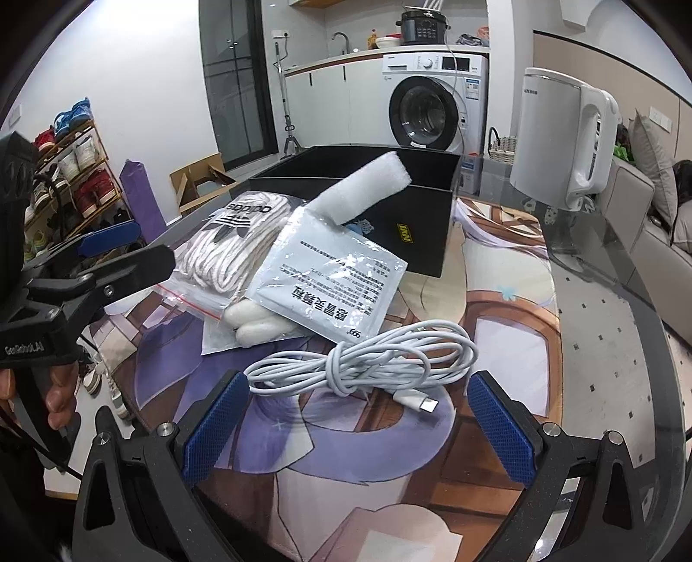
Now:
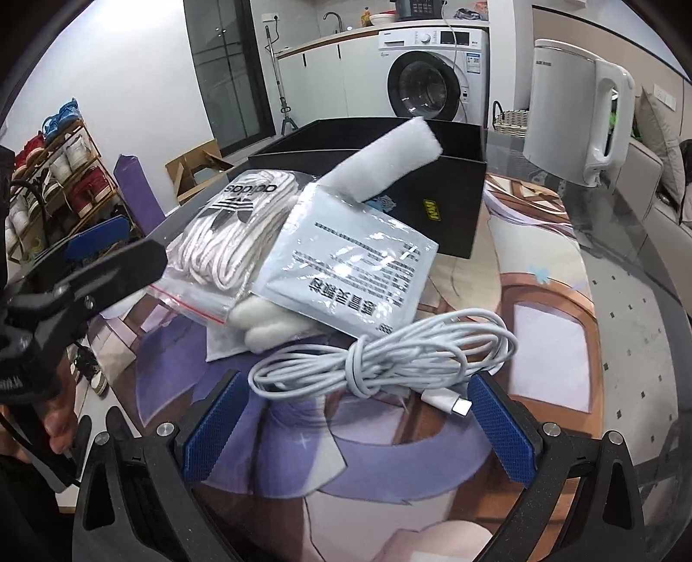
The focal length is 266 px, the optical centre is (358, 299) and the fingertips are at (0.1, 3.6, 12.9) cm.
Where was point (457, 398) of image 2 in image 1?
[425, 398]
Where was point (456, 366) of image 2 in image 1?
[422, 371]
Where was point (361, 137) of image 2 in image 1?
[349, 166]
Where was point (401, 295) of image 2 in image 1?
[370, 306]
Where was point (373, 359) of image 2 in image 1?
[348, 362]
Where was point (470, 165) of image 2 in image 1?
[439, 194]
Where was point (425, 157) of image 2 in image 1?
[394, 188]
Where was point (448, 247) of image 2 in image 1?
[418, 266]
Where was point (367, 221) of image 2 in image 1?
[345, 242]
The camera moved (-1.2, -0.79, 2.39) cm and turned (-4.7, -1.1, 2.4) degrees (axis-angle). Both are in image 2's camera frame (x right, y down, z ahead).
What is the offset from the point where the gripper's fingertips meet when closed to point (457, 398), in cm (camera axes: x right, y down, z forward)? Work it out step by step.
Match in image 1: (425, 398)
Lens distortion: too large to triangulate
Depth by eye: about 10.9 cm
Right of the camera: about 4.5 cm
Down from the camera: about 4.5 cm
Offset = (right, down, depth) - fingertips = (4.5, 4.5, 10.9) - (0.1, 3.6, 12.9) = (4.4, 0.9, -2.0) cm
Between the fingers? maybe
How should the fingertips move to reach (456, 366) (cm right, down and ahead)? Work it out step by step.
Match in image 1: (422, 371)
Lens distortion: too large to triangulate
Depth by eye: about 11.4 cm
Right of the camera: about 4.5 cm
Down from the camera: about 3.1 cm
Offset = (right, down, depth) - fingertips = (4.5, 3.1, 11.4) - (0.1, 3.6, 12.9) = (4.4, -0.5, -1.5) cm
Between the fingers? maybe
